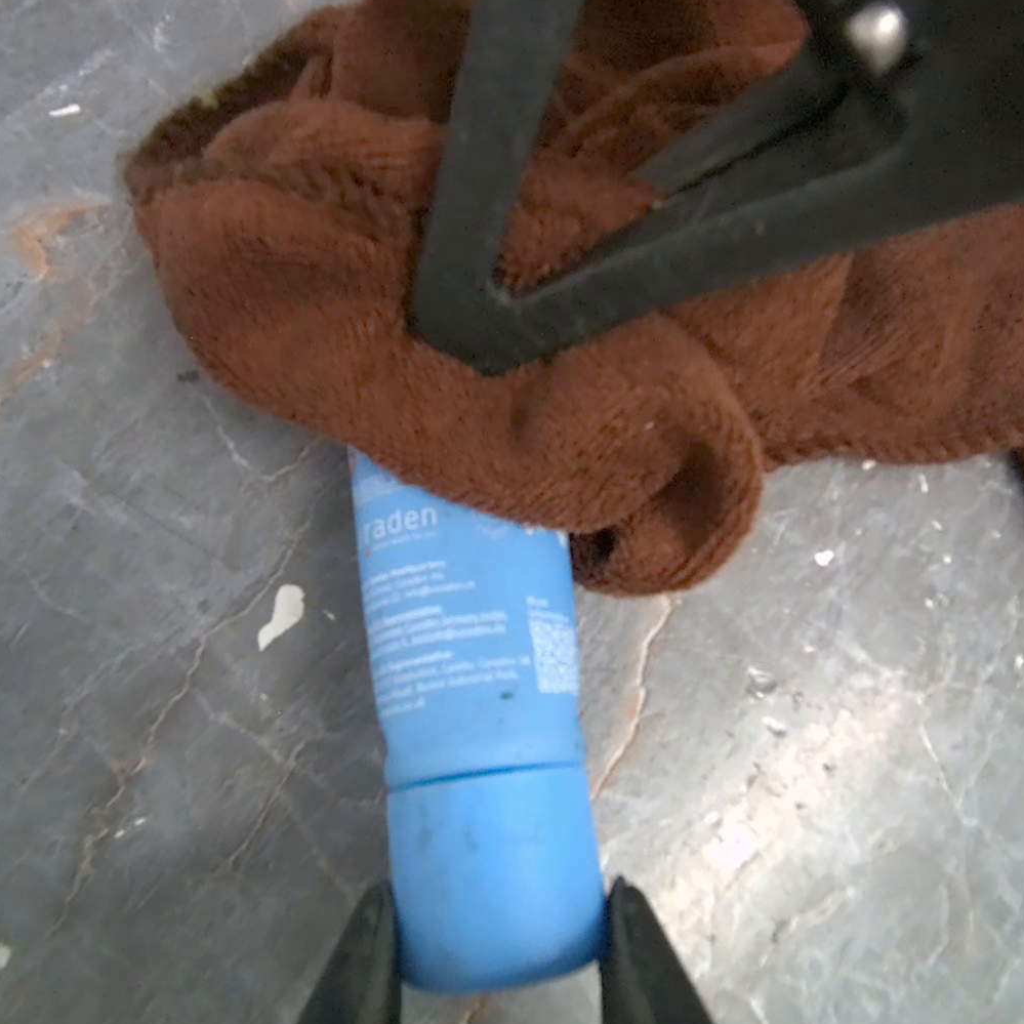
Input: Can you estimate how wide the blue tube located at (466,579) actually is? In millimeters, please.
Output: roughly 26 mm
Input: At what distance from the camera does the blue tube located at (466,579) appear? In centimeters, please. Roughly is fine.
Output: roughly 9 cm
